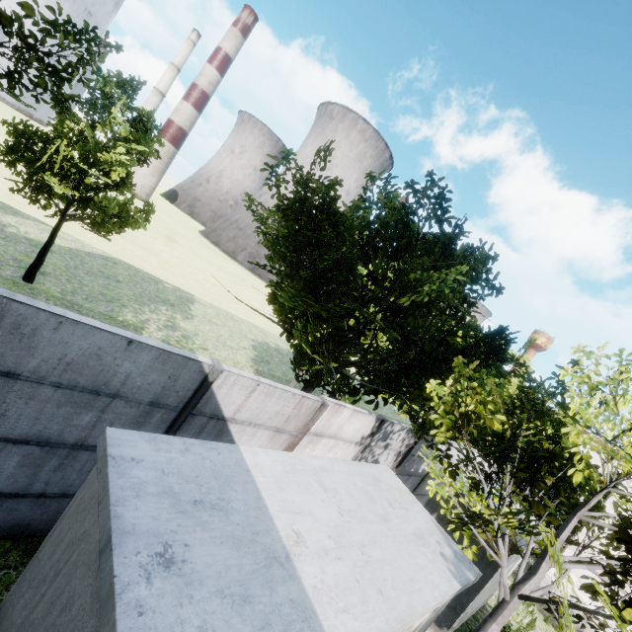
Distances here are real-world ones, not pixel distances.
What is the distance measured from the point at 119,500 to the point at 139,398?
2.50 m

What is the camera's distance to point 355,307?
8117 millimetres

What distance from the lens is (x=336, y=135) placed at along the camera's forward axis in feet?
246

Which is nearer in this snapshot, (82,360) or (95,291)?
(82,360)

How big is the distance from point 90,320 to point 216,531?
2.91 metres

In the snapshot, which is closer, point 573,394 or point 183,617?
point 183,617

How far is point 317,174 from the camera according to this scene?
7538 centimetres

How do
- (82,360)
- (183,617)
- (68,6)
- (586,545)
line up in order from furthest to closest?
1. (68,6)
2. (586,545)
3. (82,360)
4. (183,617)

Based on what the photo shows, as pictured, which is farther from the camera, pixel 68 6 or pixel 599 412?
pixel 68 6

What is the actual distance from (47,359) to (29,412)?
2.64 ft

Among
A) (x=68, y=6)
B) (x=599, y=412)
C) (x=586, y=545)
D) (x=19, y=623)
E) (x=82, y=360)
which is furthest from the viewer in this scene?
(x=68, y=6)

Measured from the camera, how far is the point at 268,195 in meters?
76.7

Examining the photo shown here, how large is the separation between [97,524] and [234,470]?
1.32m

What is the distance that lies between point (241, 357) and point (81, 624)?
52.6 ft

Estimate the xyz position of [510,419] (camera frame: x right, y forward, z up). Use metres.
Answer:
(4.84, 7.88, -2.57)

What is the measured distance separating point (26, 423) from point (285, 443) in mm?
4526

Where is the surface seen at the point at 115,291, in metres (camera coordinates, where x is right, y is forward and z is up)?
(-9.56, 15.03, 1.15)

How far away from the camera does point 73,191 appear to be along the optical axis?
9.55 m

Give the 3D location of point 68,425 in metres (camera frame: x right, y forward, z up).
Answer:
(-3.38, 4.32, -1.49)

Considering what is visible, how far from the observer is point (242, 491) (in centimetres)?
335

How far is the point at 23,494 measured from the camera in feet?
14.7

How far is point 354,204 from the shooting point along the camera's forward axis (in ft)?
33.9

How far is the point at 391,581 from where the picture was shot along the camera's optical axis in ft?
11.7
